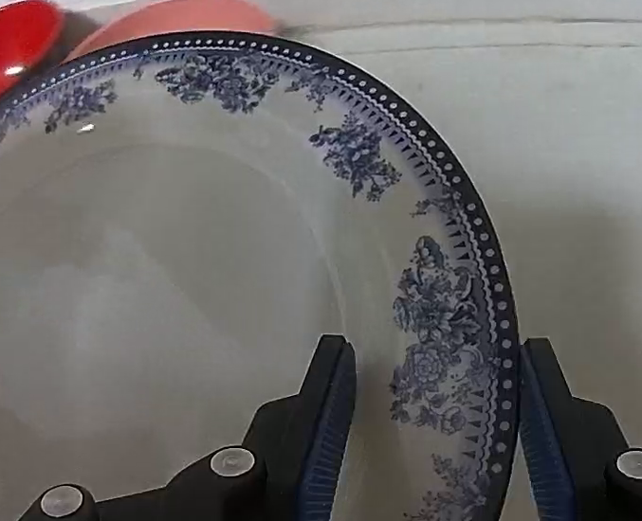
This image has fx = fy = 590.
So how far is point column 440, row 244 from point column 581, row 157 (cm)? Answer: about 19.5 centimetres
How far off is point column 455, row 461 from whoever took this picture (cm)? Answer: about 10.3 centimetres
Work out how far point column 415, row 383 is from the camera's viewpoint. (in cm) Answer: about 11.7 centimetres
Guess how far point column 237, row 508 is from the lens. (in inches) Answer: about 3.0 inches
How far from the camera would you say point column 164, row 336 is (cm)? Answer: about 15.0 centimetres
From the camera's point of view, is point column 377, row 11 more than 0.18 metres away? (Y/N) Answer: Y
